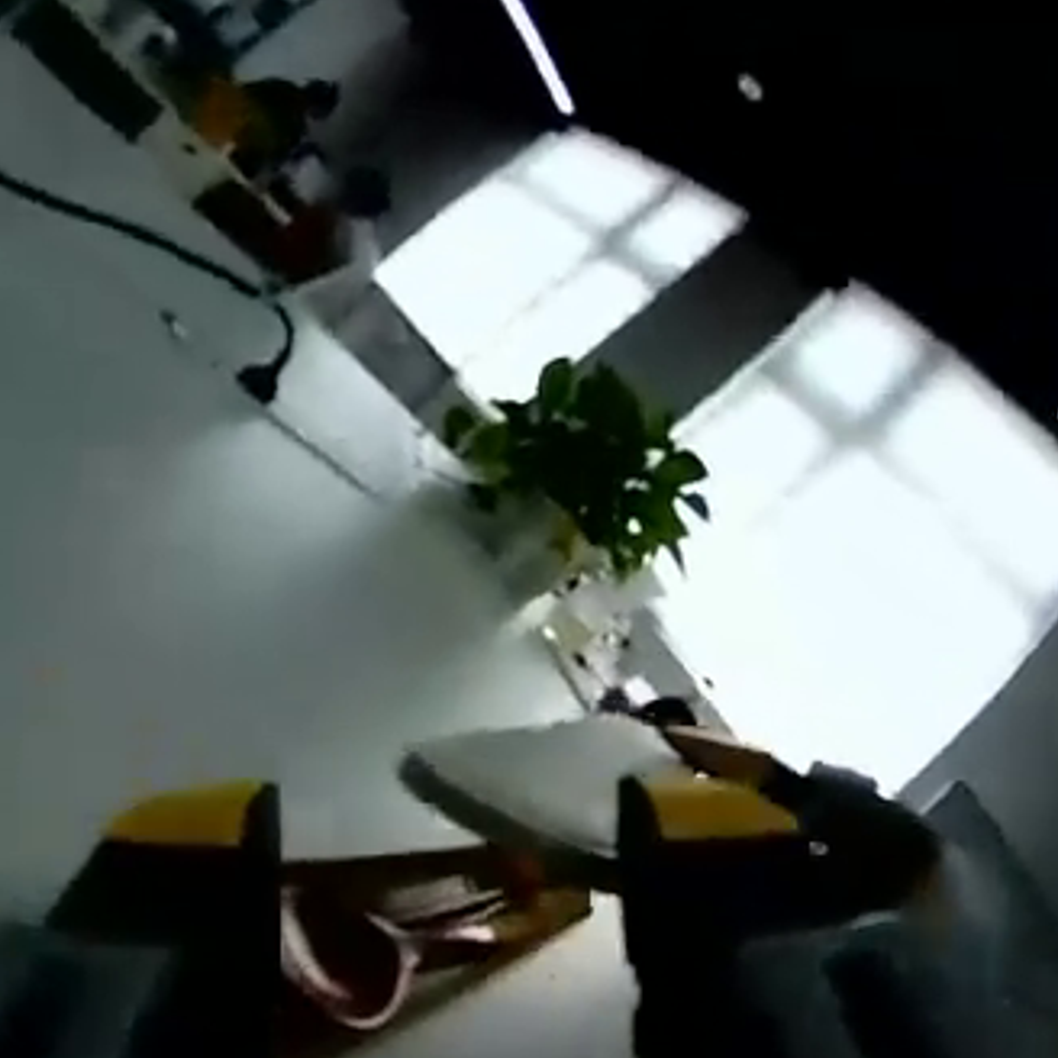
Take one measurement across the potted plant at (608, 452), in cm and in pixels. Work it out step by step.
Real span ≈ 28.4 cm
Edges: (523, 526), (655, 413)
Span in pixels = √((655 - 523)² + (526 - 413)²) = 174 px
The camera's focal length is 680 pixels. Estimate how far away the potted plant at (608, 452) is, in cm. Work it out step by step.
Depth = focal length × real span / span in pixels = 680 × 28.4 / 174 = 111.0 cm
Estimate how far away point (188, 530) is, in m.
0.271
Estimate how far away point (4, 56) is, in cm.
50.2
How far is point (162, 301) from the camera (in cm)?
45.9
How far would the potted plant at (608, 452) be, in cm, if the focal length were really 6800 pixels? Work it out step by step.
Depth = focal length × real span / span in pixels = 6800 × 28.4 / 174 = 1109.9 cm
